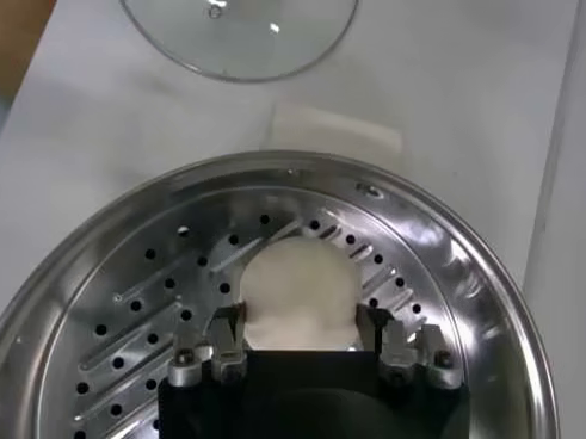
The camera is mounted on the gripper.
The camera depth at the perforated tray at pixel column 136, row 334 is 0.242 m.
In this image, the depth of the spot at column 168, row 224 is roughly 0.249 m.
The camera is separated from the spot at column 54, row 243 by 0.375 m.
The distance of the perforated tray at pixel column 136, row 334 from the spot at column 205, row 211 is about 0.088 m.
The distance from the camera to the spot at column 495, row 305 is 0.217 m.
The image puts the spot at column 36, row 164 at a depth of 0.381 m.
